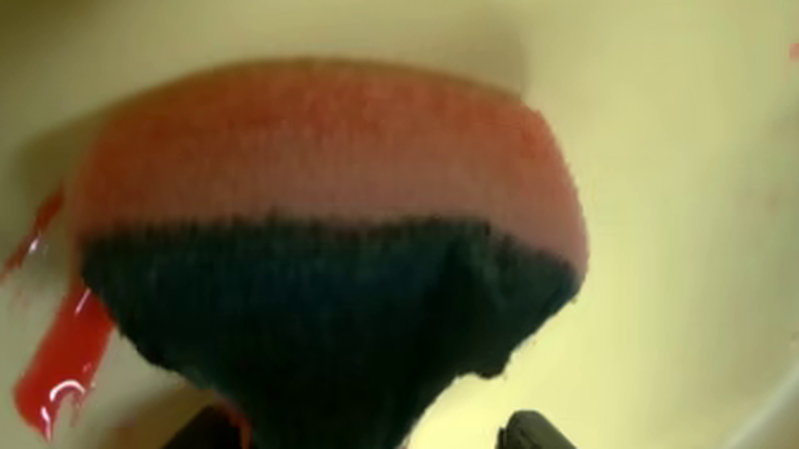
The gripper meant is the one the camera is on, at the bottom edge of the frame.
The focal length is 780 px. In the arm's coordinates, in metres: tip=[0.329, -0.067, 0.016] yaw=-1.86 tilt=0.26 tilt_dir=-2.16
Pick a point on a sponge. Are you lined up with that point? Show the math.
Sponge: at (327, 226)
Spot straight below the gripper: (361, 446)
Gap right in the image ≈ -0.003 m
Gap up in the image ≈ 0.031 m
Image right, in the arm's axes = (cos(yaw), sin(yaw)) = (cos(-1.86), sin(-1.86)) = (-0.285, -0.958)
Image up, in the arm's axes = (-sin(yaw), cos(yaw)) = (0.958, -0.285)
Move = gap right · image right + gap up · image up = -0.003 · (-0.285, -0.958) + 0.031 · (0.958, -0.285) = (0.031, -0.006) m
Target = tip + move = (0.329, -0.067) + (0.031, -0.006) = (0.360, -0.073) m
Distance to move = √(0.031² + (-0.006)²) = 0.032 m
Lined up (within 0.02 m)? 0.032 ≥ 0.02, so no
